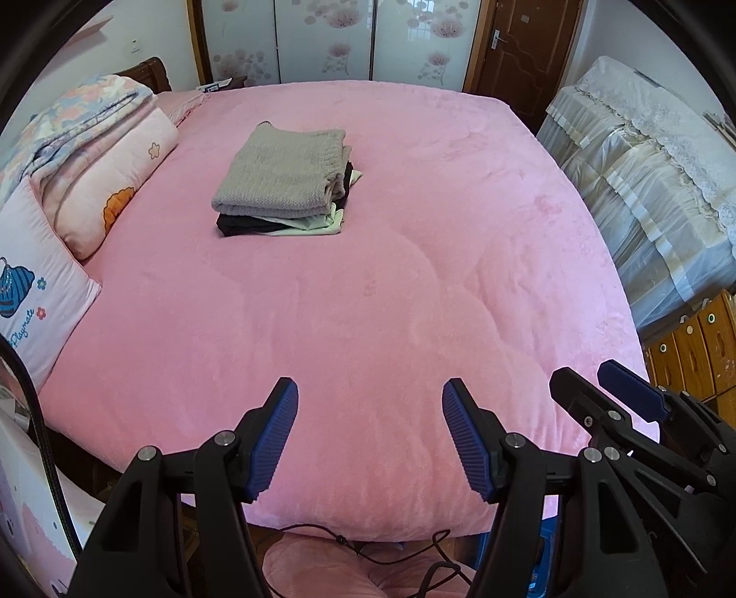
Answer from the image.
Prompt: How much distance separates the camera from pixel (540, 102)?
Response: 1673 millimetres.

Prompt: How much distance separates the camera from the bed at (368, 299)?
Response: 441 millimetres.

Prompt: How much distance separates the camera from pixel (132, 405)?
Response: 327 millimetres.

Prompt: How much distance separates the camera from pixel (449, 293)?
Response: 458 millimetres.

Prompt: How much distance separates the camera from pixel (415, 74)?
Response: 1402 millimetres.

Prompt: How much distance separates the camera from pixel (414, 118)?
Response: 815 millimetres.

